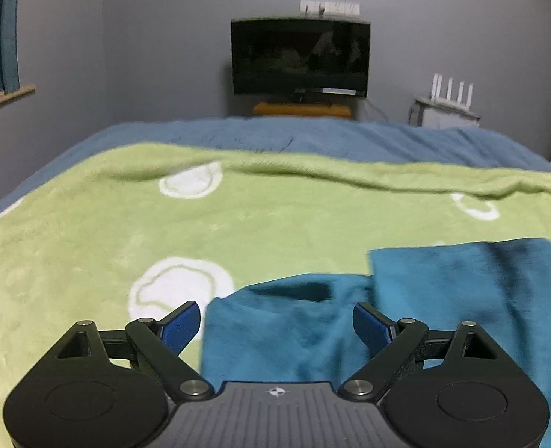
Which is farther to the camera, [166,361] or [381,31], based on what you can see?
[381,31]

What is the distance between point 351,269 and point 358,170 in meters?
0.238

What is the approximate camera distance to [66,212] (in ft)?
1.220

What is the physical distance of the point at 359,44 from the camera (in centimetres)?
132.0

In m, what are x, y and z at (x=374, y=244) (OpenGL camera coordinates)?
(0.121, -0.025, -0.329)

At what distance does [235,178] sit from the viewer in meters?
0.476

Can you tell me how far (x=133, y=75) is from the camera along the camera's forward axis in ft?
5.423

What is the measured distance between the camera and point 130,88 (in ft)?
5.612

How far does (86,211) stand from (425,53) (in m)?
1.876

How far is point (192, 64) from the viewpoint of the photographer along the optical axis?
160.3 cm

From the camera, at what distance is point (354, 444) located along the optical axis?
40 millimetres

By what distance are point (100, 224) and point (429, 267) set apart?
42.4 cm

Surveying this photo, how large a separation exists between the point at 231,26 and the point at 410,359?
178.1 centimetres

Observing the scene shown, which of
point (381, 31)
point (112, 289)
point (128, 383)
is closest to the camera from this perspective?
point (128, 383)

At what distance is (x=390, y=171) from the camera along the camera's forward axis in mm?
480

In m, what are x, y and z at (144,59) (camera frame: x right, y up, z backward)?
(-0.928, 1.188, -1.589)

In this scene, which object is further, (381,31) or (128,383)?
(381,31)

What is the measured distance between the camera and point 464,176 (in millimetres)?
470

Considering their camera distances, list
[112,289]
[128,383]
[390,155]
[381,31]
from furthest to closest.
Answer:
[381,31]
[390,155]
[112,289]
[128,383]

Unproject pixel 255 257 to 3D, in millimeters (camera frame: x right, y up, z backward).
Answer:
(-23, -37, -312)

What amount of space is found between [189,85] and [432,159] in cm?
165.4

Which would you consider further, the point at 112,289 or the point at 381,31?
the point at 381,31

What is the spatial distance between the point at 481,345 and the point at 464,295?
143mm
